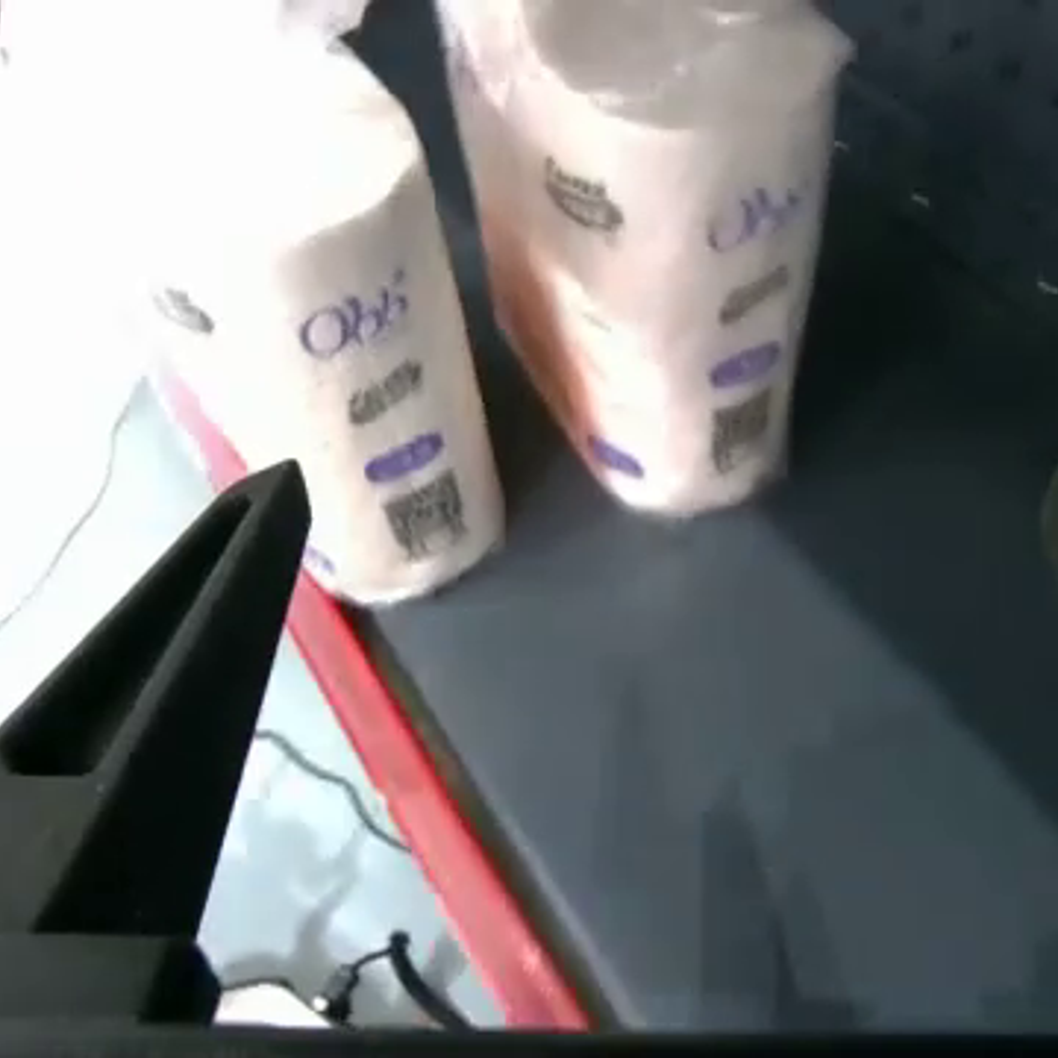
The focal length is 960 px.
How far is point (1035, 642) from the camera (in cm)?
30.8
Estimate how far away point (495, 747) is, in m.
0.30
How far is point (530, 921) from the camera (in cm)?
27.7
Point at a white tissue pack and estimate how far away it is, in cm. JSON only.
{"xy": [301, 280], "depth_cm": 21.9}
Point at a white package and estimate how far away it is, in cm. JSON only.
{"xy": [642, 104], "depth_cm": 23.3}
